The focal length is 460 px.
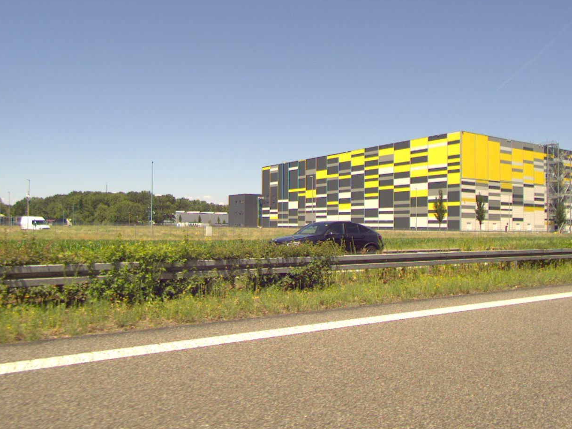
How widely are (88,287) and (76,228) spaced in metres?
57.0

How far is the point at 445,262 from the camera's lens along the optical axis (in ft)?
43.7

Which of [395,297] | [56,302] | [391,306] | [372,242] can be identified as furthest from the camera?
[372,242]

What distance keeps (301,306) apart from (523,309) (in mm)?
3744

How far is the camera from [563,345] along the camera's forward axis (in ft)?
19.6

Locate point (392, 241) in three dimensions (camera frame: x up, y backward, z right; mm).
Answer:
(-660, -12155, 2660)

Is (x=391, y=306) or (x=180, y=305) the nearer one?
(x=180, y=305)

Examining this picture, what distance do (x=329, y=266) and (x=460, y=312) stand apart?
3.04 meters

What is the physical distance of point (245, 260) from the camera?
8.72 metres

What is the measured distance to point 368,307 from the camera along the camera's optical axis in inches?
303

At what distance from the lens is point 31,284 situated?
21.1 feet

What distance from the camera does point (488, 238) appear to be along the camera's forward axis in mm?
14320

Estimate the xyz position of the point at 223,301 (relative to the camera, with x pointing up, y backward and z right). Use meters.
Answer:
(-1.37, -7.54, -1.04)

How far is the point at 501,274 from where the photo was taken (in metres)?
12.3

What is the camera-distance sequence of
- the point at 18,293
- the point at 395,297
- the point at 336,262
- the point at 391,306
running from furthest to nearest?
the point at 336,262
the point at 395,297
the point at 391,306
the point at 18,293

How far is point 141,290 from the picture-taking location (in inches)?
291

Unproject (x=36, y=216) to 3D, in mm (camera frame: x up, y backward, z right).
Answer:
(-267, -64300, -36853)

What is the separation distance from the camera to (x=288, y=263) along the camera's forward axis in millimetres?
9454

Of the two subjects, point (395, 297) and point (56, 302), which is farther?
point (395, 297)

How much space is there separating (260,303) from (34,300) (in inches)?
137

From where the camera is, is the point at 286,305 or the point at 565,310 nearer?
the point at 286,305

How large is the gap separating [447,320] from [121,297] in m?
4.99

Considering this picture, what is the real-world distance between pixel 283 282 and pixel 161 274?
2.73m
